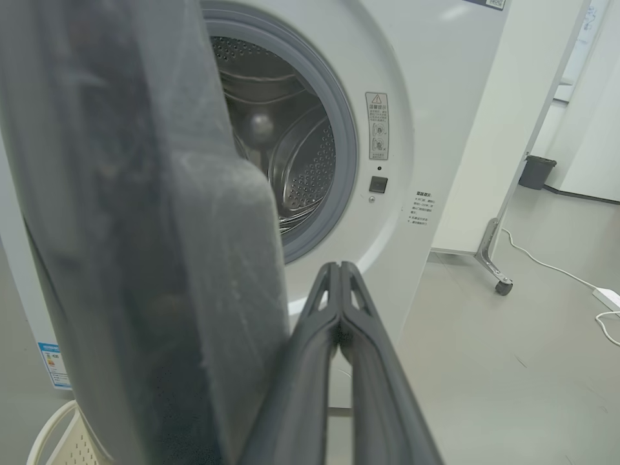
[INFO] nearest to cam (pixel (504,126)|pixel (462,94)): pixel (462,94)
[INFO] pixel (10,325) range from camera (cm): 71.6
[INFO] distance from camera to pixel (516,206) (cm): 221.4
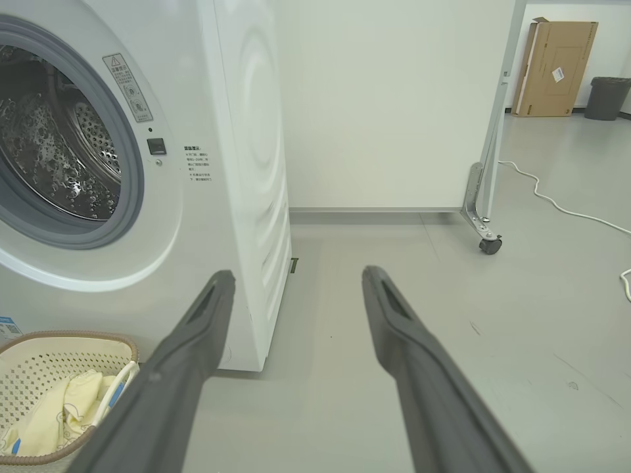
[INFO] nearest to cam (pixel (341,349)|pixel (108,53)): pixel (108,53)
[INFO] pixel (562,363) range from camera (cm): 66.1
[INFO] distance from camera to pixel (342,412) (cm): 58.4
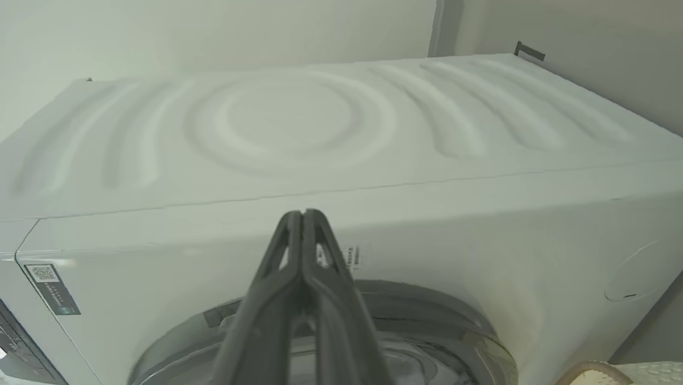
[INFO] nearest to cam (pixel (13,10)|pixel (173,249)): pixel (173,249)
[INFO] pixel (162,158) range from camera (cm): 34.4
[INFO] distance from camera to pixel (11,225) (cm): 27.0
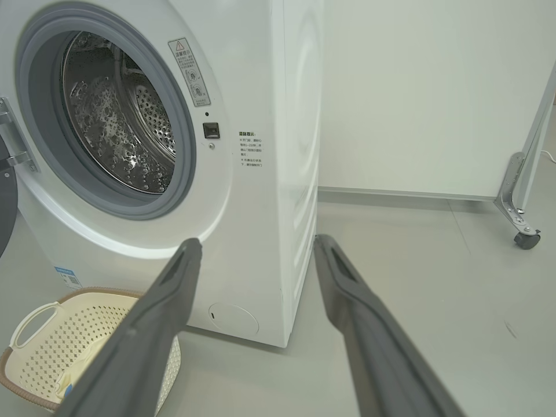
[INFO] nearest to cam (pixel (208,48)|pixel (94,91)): pixel (208,48)
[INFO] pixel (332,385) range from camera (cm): 54.0
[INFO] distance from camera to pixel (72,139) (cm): 49.9
